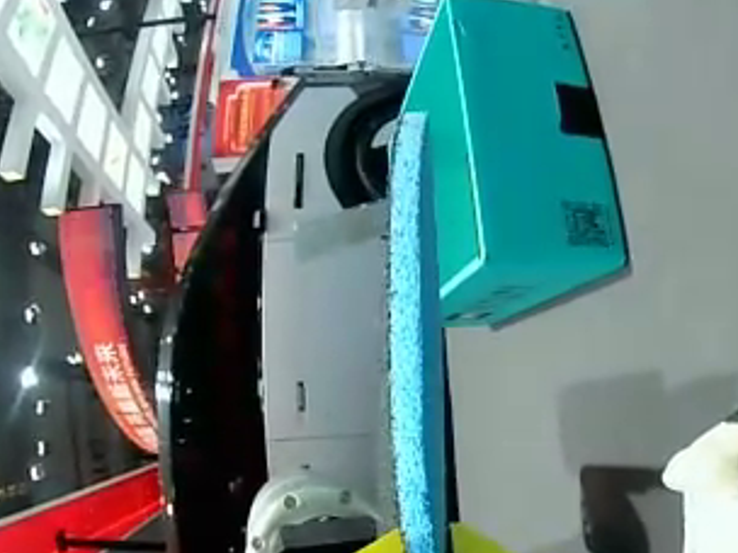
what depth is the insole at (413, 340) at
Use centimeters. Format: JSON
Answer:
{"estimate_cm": 10}
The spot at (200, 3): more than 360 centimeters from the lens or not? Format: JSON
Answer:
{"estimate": true}
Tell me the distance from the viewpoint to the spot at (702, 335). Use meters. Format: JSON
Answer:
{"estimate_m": 0.32}
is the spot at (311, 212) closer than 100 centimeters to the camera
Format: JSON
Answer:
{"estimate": false}
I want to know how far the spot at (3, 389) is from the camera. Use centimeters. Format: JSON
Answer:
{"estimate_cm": 482}
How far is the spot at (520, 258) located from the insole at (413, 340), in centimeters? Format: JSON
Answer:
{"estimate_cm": 33}
